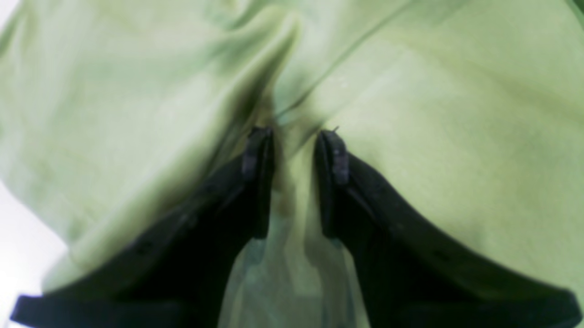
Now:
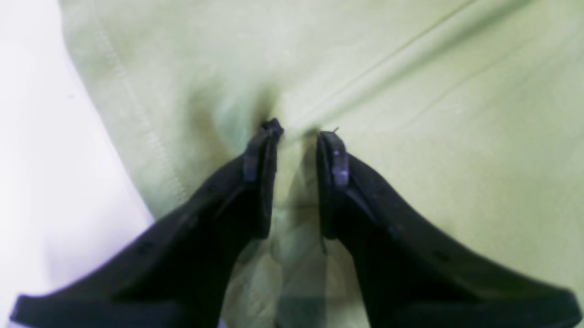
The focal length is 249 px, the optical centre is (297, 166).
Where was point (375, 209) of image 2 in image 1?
on the gripper
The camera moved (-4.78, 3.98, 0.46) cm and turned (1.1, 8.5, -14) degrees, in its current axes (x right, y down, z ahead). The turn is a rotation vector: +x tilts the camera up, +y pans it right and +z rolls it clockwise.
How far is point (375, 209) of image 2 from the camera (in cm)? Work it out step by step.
Match in image 1: it moves with the camera, so can't triangulate
Estimated depth ~ 7.1 cm
